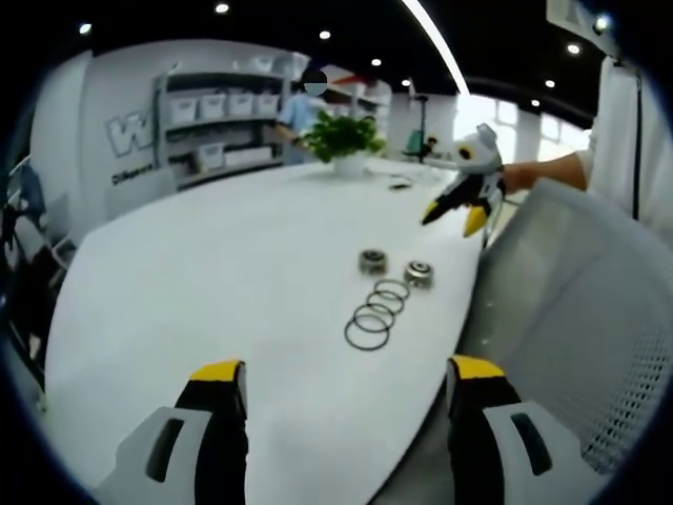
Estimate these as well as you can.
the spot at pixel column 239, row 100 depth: 170.7 centimeters.
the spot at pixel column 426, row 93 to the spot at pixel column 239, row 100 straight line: 432.6 centimeters.
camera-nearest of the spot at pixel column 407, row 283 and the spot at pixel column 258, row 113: The spot at pixel column 407, row 283.
